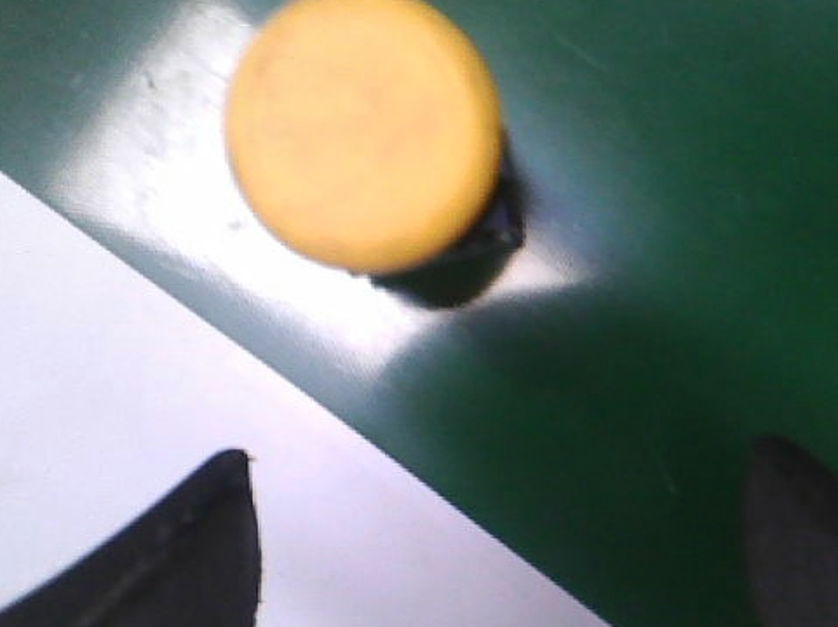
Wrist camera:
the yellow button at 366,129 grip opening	0.03m.
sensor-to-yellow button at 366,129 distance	0.10m.
